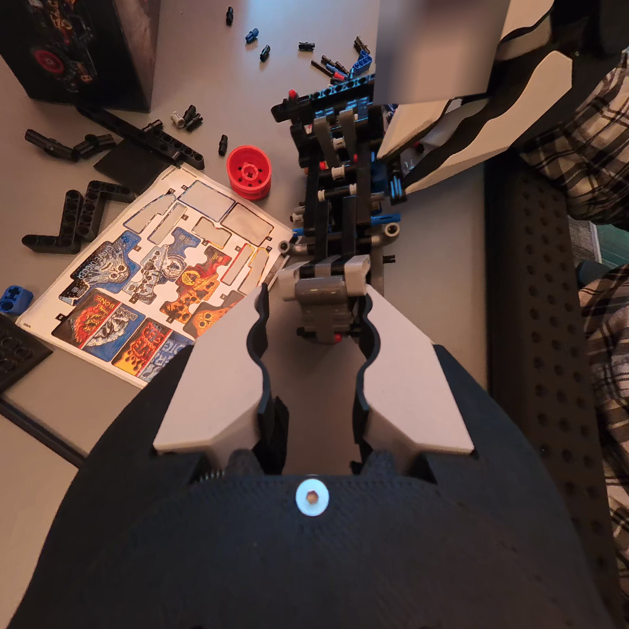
Tell me how far into the scene the dark perforated mat at (x=538, y=340) sits, measured from the camera.
[a] 39.8cm
[b] 22.2cm
[c] 71.6cm
Answer:
b
How far does the spot at (x=628, y=103) lie from the point of view of this shot?
[a] 15.7cm
[b] 22.4cm
Answer:
b
I'd like the distance from the camera to the spot at (x=203, y=328).
[a] 61.4cm
[b] 25.9cm
[c] 39.9cm
[d] 16.8cm
Answer:
d
So how far away from us is the spot at (x=88, y=395) in this picture?
[a] 14.3cm
[b] 10.0cm
Answer:
a
Which is nearer in depth, the spot at (x=557, y=329) or the spot at (x=108, y=278)?
[a] the spot at (x=108, y=278)
[b] the spot at (x=557, y=329)
Answer:
a
Say the depth of the spot at (x=552, y=170).
[a] 27.5cm
[b] 53.8cm
Answer:
a
Estimate depth: the spot at (x=329, y=278).
[a] 6.5cm
[b] 3.5cm
[c] 21.8cm
[d] 11.9cm
Answer:
d
